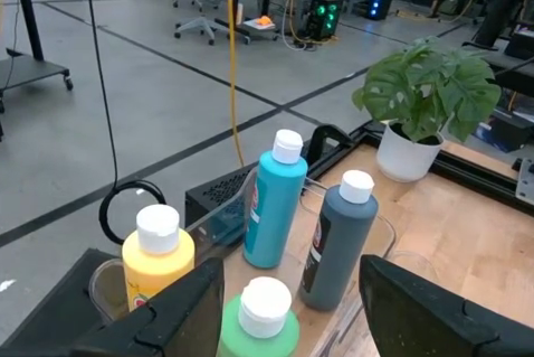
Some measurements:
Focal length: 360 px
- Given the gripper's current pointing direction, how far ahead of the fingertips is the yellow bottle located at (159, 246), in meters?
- 0.113 m.
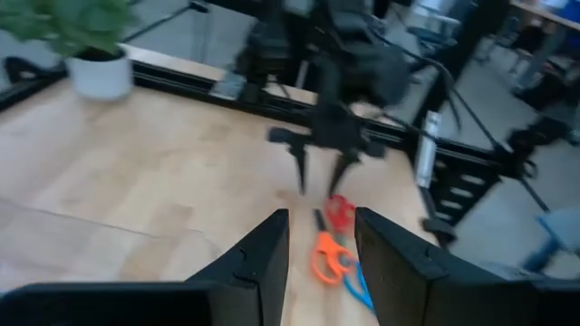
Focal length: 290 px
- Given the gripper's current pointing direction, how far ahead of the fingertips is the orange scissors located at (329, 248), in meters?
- 0.241 m.
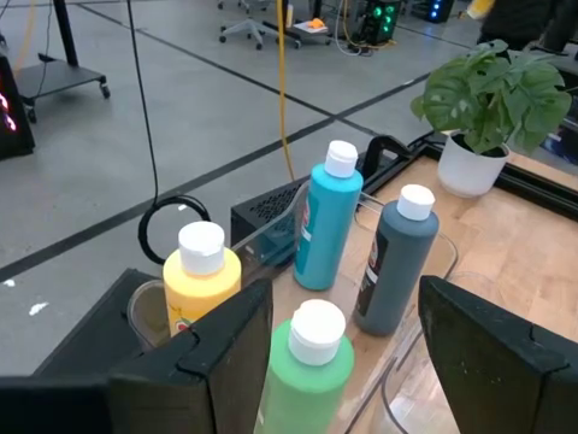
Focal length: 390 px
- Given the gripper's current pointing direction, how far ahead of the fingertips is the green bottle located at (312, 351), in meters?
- 0.063 m.
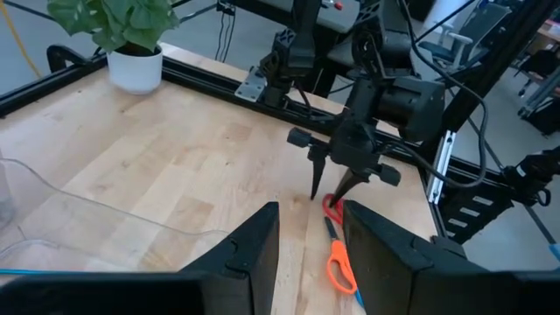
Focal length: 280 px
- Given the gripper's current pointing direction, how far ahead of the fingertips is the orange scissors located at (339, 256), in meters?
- 0.225 m.
